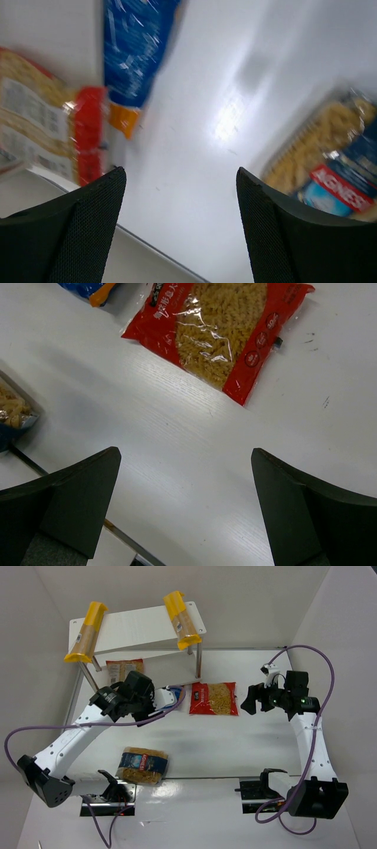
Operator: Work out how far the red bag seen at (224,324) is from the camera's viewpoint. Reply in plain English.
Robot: Roughly 31.1 centimeters from the viewpoint.
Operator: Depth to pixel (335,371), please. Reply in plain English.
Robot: Around 31.1 centimeters.
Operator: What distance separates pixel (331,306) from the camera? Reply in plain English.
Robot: Estimated at 31.5 centimeters.
